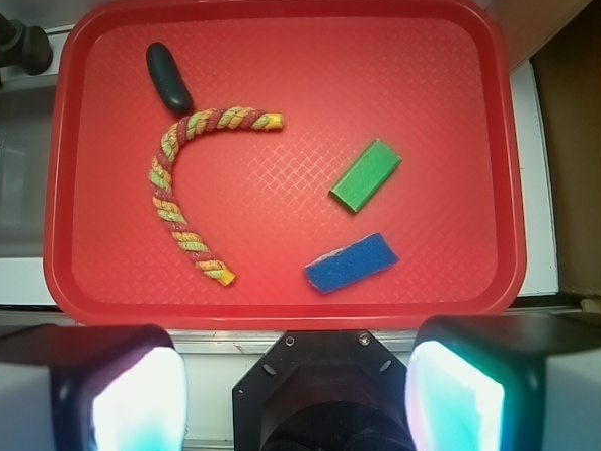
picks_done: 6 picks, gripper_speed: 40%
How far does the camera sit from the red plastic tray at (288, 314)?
About 0.278 m
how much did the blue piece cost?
I can't tell its price from a photo.
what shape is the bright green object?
It's a rectangular block.
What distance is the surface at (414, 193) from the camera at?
About 0.299 m
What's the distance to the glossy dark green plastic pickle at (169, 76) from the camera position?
About 0.288 m
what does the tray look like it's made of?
Molded plastic
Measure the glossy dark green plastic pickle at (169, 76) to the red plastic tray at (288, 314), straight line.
About 0.233 m
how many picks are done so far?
6 picks are done.
